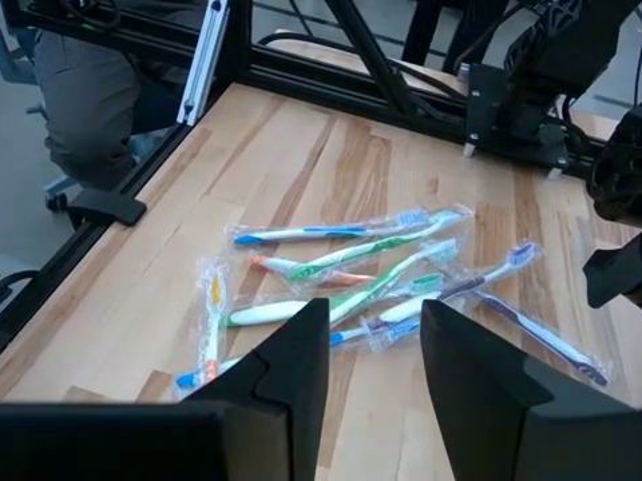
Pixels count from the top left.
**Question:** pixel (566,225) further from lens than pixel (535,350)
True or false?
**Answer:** true

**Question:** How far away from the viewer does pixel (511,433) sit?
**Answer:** roughly 6.0 centimeters

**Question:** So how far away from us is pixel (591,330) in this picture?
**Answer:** roughly 37.4 centimeters

